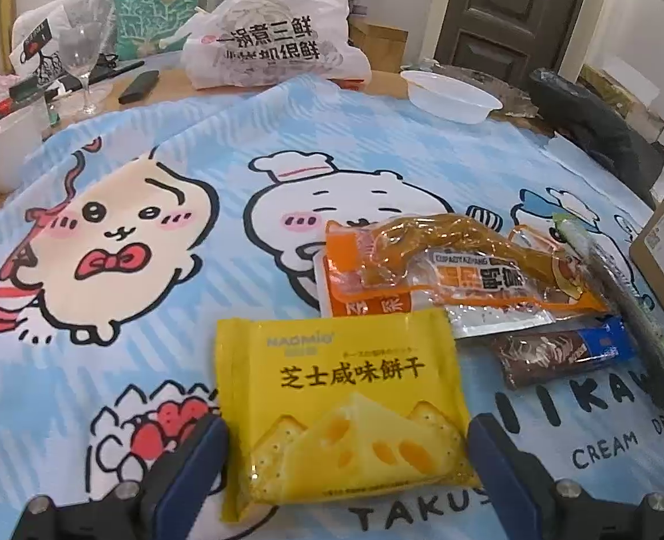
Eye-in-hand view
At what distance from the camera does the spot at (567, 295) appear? 6.5 inches
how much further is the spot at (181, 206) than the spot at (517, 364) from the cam 2.9 inches
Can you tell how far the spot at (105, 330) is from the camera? 5.5 inches
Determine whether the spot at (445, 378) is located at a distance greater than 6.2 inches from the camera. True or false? false
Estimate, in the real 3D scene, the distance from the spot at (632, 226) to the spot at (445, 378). 15.2 inches
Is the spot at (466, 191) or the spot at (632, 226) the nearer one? the spot at (466, 191)
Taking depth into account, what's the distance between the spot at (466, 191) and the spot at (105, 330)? 10.4 inches
